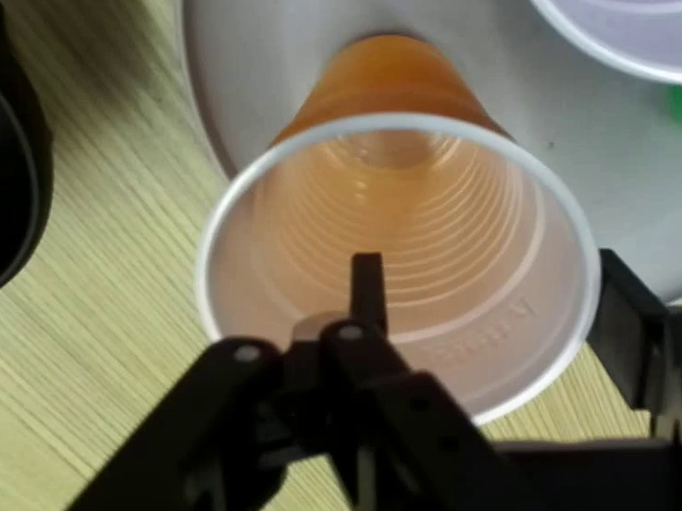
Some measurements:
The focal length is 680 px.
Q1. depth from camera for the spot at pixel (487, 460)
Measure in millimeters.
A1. 82 millimeters

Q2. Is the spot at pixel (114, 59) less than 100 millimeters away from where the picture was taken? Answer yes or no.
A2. no

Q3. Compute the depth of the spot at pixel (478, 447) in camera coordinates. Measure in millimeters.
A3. 85 millimeters

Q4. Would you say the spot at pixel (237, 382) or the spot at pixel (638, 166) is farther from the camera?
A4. the spot at pixel (638, 166)

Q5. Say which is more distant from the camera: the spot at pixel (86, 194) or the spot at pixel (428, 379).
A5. the spot at pixel (86, 194)

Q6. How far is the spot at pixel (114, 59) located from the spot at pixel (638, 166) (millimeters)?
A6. 208 millimeters

